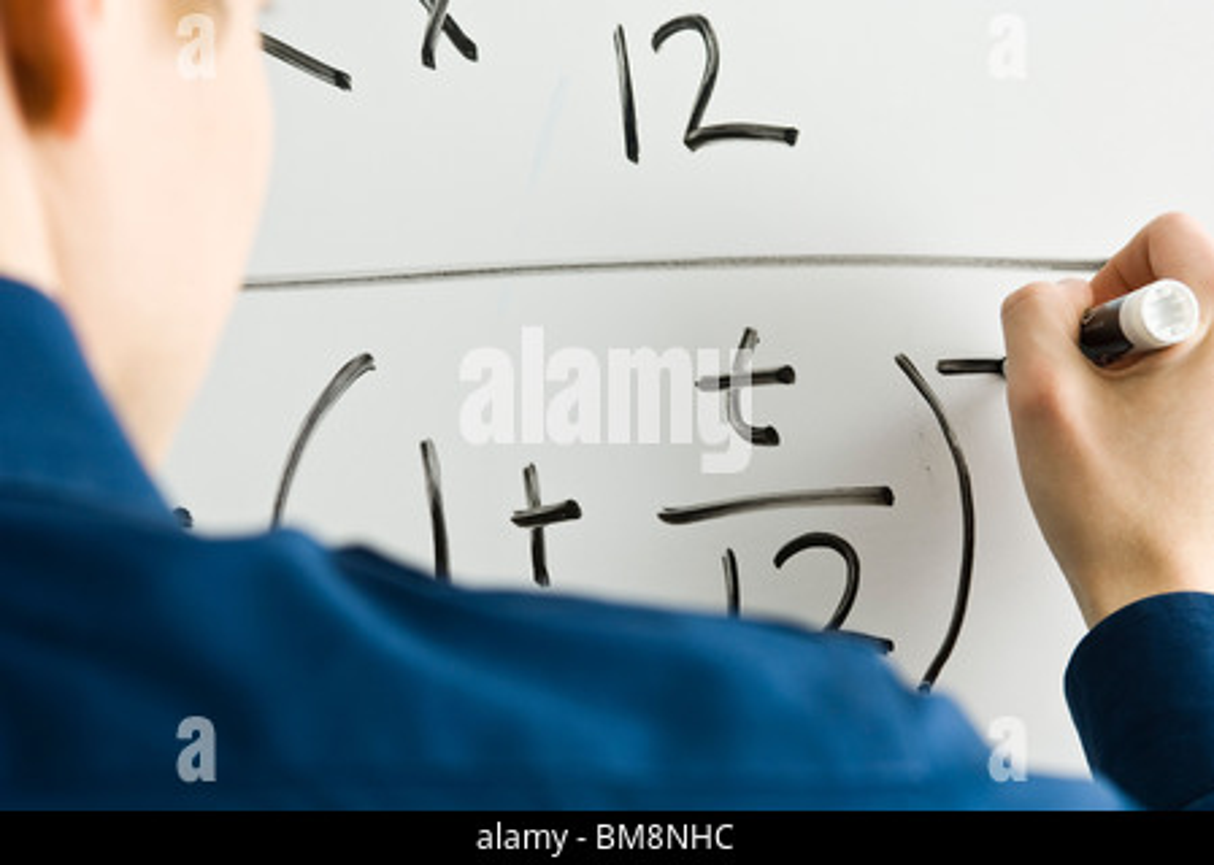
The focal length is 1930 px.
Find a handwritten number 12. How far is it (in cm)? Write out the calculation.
Pixel: (701, 95)
Edge pixels: (617, 47), (793, 144)
Size in the image = √((793 - 617)² + (144 - 47)²) = 201 px
True size ≈ 7.3 cm
Depth = focal length · true size / size in the image = 1930 · 7.3 / 201 = 70.1 cm
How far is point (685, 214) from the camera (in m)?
0.701
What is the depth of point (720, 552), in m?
0.703
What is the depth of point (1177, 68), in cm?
71.0
